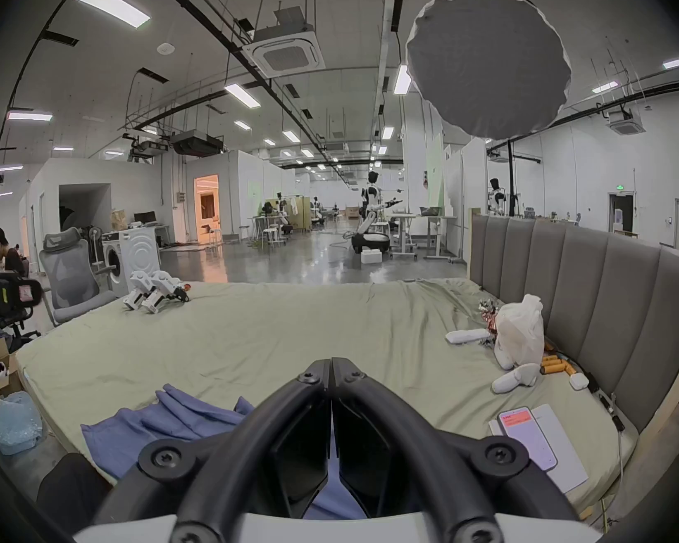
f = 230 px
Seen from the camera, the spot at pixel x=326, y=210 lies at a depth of 7.8 m.
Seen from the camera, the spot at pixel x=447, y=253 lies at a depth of 4.0 m.
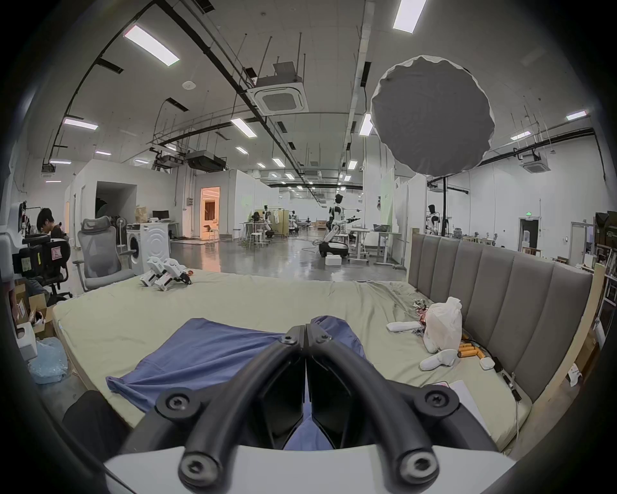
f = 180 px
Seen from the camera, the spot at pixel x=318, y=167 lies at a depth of 8.3 m.
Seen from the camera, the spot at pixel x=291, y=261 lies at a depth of 4.0 m.
